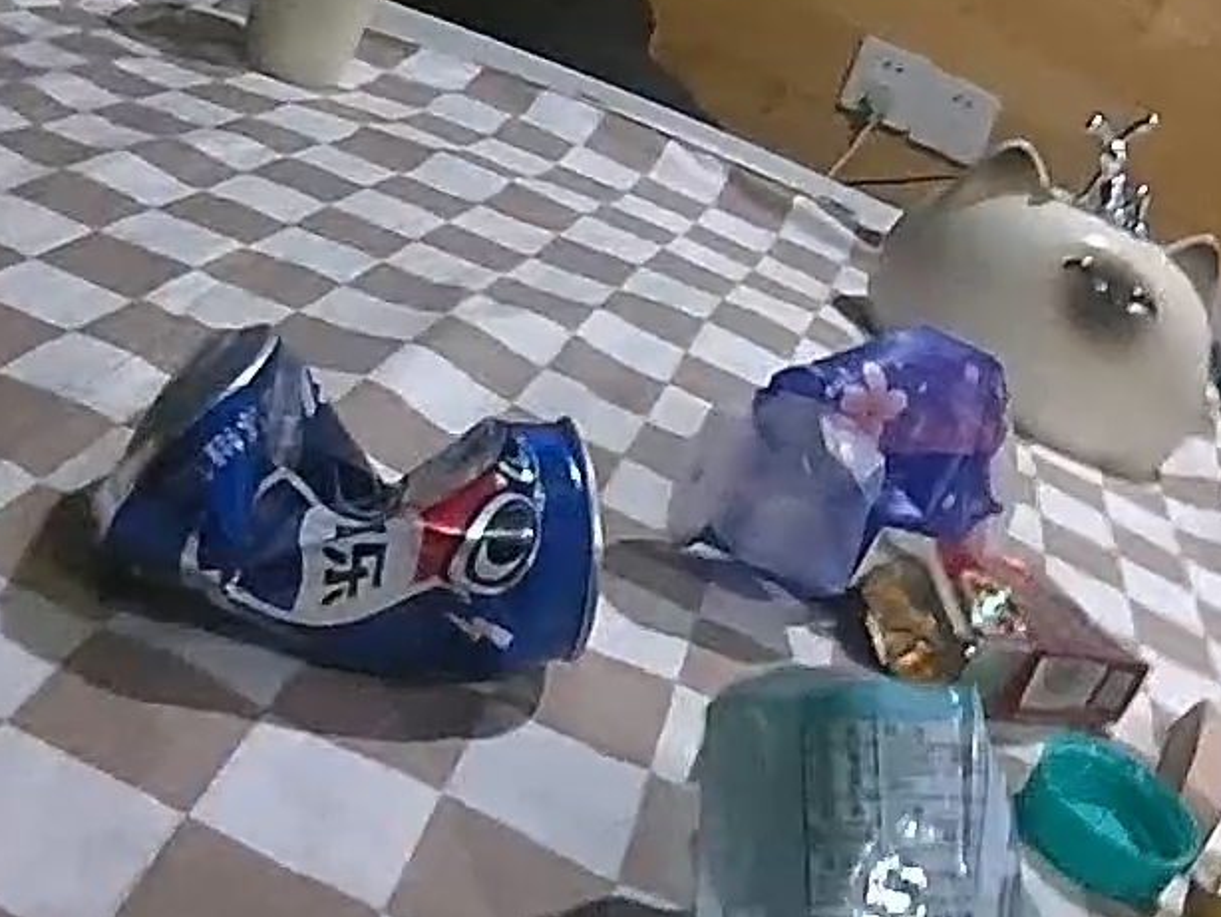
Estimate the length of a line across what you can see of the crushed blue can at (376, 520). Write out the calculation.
Actual size ≈ 10.0 cm
Edge pixels: (128, 445), (600, 588)
Apparent size = √((600 − 128)² + (588 − 445)²) = 493 px
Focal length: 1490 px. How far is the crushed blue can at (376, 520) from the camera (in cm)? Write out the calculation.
Depth = focal length × actual size ÷ apparent size = 1490 × 10.0 ÷ 493 = 30.2 cm
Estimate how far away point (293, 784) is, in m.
0.281
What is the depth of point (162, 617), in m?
0.309
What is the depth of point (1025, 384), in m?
0.635
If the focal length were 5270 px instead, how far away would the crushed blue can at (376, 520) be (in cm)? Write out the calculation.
Depth = focal length × actual size ÷ apparent size = 5270 × 10.0 ÷ 493 = 106.9 cm
